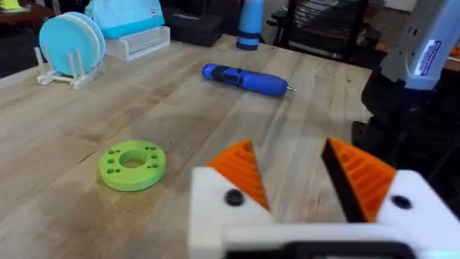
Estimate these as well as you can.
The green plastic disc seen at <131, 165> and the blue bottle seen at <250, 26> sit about 25 inches from each other.
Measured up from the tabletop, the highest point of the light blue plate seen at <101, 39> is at 5 inches.
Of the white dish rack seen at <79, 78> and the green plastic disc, the green plastic disc is less tall.
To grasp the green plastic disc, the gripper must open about 3 inches.
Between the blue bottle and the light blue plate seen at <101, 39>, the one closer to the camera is the light blue plate.
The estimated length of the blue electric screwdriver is 9 inches.
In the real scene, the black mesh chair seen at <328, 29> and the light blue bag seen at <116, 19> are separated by 57 inches, point to point.
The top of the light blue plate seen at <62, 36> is 4 inches above the tabletop.
